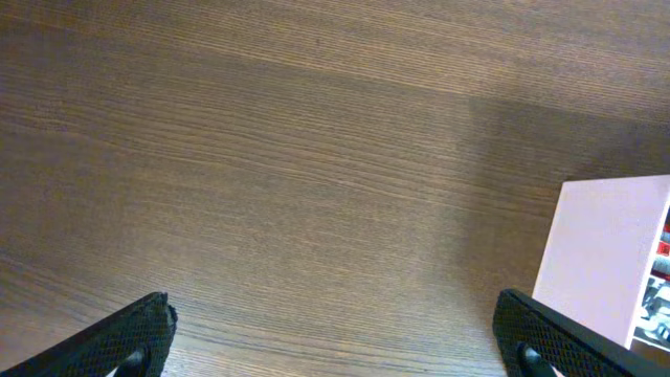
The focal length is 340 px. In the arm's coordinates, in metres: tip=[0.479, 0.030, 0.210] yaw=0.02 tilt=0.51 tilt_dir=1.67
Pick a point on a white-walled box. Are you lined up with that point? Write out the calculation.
White-walled box: at (610, 215)
Going straight down, the gripper lands at: (345, 238)
Error right in the picture ≈ 0.188 m
Error up in the picture ≈ 0.025 m
Picture right, in the arm's axes = (cos(yaw), sin(yaw)) = (cos(0.02), sin(0.02)) = (1.000, 0.020)
Picture up, in the arm's axes = (-sin(yaw), cos(yaw)) = (-0.020, 1.000)
Move = error right × picture right + error up × picture up = 0.188 × (1.000, 0.020) + 0.025 × (-0.020, 1.000) = (0.188, 0.029) m
Goal = tip + move = (0.479, 0.030) + (0.188, 0.029) = (0.667, 0.059) m
Distance to move = √(0.188² + 0.029²) = 0.190 m
Lined up (within 0.02 m)? 0.190 ≥ 0.02, so no
